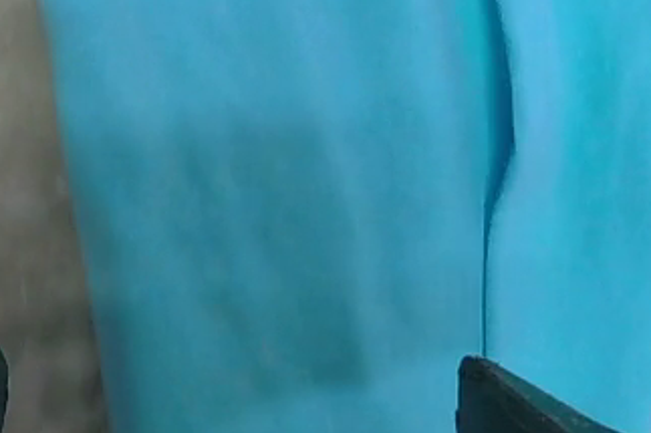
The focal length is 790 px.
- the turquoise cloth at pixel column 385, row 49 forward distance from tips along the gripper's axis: 3.5 inches.
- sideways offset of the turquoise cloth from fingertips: 1.4 inches to the right.
